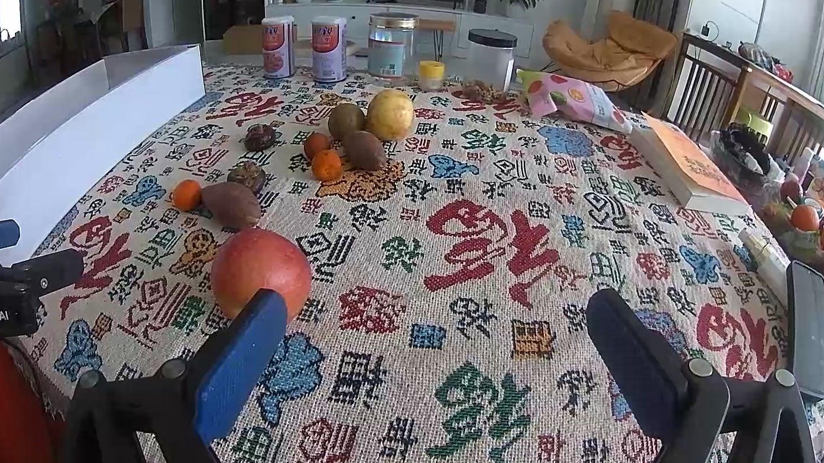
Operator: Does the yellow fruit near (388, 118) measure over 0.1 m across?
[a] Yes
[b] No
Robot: b
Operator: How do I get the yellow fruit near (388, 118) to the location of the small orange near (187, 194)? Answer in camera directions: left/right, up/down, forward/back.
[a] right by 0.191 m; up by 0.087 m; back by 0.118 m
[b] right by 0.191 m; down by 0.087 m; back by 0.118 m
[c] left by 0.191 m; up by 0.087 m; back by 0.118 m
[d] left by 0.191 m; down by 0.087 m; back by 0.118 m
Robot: d
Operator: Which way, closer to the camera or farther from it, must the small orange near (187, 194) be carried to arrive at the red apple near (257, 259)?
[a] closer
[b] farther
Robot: a
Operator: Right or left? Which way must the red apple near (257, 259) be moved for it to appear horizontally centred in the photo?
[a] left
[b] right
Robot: b
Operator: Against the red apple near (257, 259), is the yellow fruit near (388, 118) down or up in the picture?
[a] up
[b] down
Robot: a
